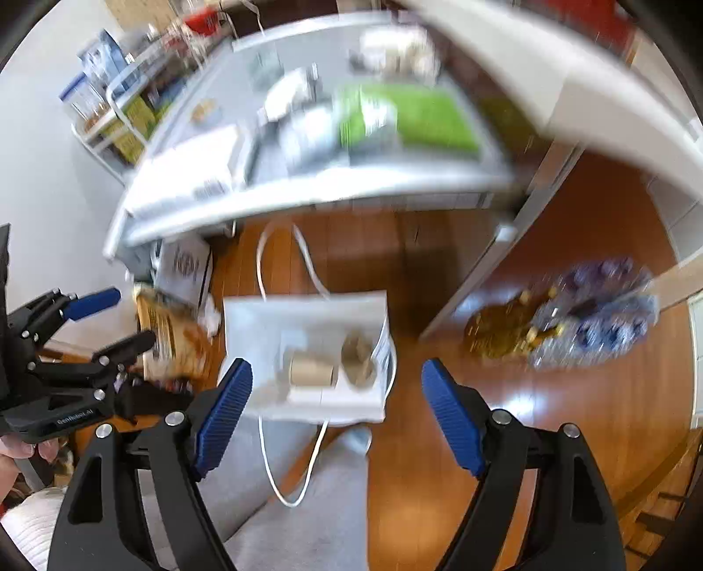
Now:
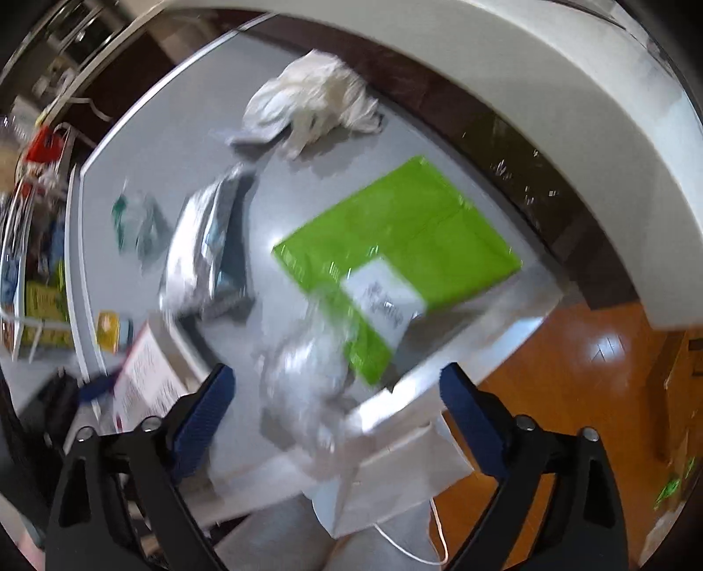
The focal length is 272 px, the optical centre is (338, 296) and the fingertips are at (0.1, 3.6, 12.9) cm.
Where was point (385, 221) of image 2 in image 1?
[404, 95]
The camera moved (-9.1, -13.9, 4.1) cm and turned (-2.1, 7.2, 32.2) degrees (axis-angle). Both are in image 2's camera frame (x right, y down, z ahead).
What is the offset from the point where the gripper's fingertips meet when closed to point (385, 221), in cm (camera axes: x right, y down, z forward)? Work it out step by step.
In image 1: (404, 95)
Lens distortion: too large to triangulate
Estimated depth ≈ 13.4 cm
Right of the camera = (x − centre x) × depth ÷ focal length = (385 − 338) × 13.4 ÷ 272 = 2.3 cm
Down from the camera = (y − centre y) × depth ÷ focal length = (221 − 296) × 13.4 ÷ 272 = -3.7 cm
Offset = (right, down, depth) − fingertips = (2.3, -3.7, 13.4) − (0.1, 3.6, 12.9) = (2.2, -7.3, 0.5) cm
Would closing now pinch that exact spot? no
